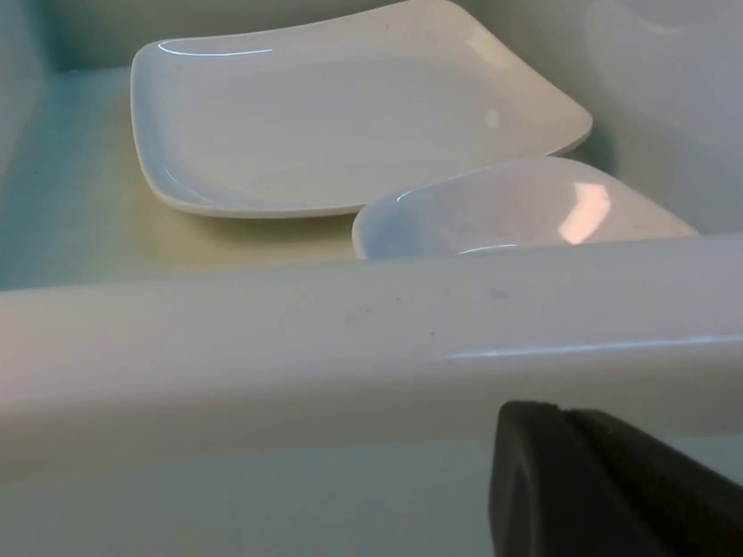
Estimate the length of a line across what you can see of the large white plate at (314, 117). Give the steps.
True size ≈ 24.0 cm
Edges: (137, 146), (545, 79)
Size in the image = √((545 − 137)² + (146 − 79)²) = 413 px
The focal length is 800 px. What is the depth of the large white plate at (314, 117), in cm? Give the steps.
Distance from the camera = focal length × true size ÷ size in the image = 800 × 24.0 ÷ 413 = 46.5 cm
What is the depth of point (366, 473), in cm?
14.1
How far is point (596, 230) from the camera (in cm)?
34.4
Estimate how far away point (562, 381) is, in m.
0.13
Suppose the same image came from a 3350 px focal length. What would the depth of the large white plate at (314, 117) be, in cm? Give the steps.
Distance from the camera = focal length × true size ÷ size in the image = 3350 × 24.0 ÷ 413 = 194.7 cm
